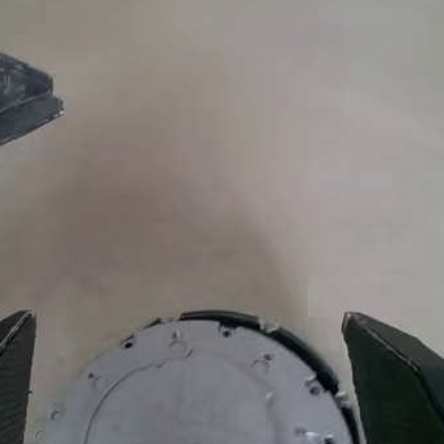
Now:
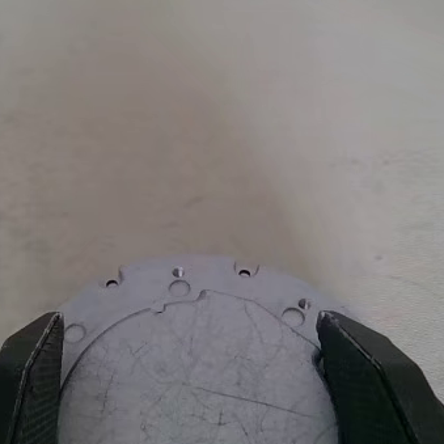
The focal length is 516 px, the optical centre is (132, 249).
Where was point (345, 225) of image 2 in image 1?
[355, 285]
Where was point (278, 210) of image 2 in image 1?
[301, 272]
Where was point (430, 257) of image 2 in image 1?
[425, 310]
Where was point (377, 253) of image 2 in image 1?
[382, 307]
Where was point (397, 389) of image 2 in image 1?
on the gripper
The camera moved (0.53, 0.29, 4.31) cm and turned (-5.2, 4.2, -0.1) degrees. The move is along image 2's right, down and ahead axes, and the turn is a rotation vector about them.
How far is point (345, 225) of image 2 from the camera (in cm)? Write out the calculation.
In image 1: (355, 285)
Lens distortion: small
Without the rotation = (355, 285) rotated by (5.2, -4.2, 0.1) degrees = (311, 238)
Shift in x = 311 - 345 = -34 px
Pixels from centre = 311 - 132 = 179 px
Depth = (focal length · move right - pixels from centre · move ahead) / shift = (516 · 0.53 - 179 · 4.31) / (-34) = (273.48 - 771.49) / (-34) = -498.01 / (-34) = 14.6 cm
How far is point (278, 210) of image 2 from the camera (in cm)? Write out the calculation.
In image 1: (301, 272)
Lens distortion: small
Without the rotation = (301, 272) rotated by (5.2, -4.2, 0.1) degrees = (260, 225)
Shift in x = 260 - 278 = -18 px
Pixels from centre = 260 - 132 = 128 px
Depth = (focal length · move right - pixels from centre · move ahead) / shift = (516 · 0.53 - 128 · 4.31) / (-18) = (273.48 - 551.68) / (-18) = -278.2 / (-18) = 15.5 cm
